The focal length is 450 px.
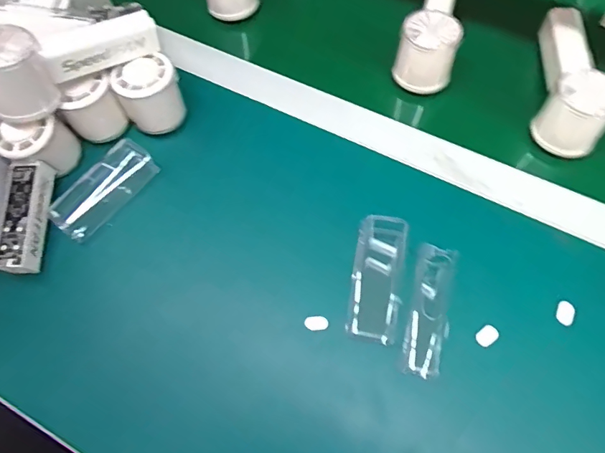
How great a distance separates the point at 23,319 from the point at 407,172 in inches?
15.96

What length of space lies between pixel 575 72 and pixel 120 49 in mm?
410

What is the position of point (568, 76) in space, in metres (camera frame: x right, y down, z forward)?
(0.240, -0.136, 0.407)

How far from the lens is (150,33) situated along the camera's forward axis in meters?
0.41

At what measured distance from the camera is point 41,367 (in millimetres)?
474

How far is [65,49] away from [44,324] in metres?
0.27

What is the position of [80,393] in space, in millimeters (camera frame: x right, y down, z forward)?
(-239, 180, 486)

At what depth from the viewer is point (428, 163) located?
1.417ft

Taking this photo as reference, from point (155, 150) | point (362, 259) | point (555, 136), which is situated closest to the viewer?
point (362, 259)

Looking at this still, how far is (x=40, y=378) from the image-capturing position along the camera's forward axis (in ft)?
1.56

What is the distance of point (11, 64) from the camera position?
0.35 m

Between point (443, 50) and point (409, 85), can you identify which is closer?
point (443, 50)

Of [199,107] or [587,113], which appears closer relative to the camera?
[587,113]

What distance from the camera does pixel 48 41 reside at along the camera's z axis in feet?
1.22

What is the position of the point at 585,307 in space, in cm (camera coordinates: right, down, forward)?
(23.3, 6.7, 37.1)

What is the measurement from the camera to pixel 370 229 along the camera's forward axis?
37.4 cm

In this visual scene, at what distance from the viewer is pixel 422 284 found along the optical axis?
36.9cm

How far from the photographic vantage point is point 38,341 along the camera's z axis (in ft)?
1.51

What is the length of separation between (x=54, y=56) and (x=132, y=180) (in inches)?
4.74

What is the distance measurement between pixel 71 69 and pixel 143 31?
71 millimetres

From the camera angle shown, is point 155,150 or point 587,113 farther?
point 155,150

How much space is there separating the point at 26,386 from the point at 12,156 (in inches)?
9.63

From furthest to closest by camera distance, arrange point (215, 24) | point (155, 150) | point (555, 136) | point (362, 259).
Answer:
point (215, 24) → point (155, 150) → point (555, 136) → point (362, 259)
